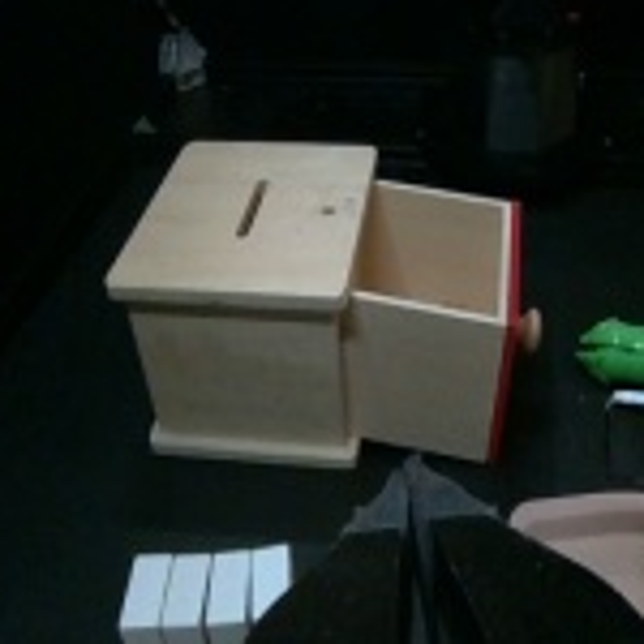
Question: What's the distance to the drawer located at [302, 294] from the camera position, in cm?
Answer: 43.6 cm

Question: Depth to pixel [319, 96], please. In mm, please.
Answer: 908 mm

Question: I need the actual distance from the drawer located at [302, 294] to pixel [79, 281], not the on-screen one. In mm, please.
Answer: 350 mm

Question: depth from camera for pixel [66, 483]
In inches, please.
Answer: 20.7 in

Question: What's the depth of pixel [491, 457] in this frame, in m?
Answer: 0.482 m

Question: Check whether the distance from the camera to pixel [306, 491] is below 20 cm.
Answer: no

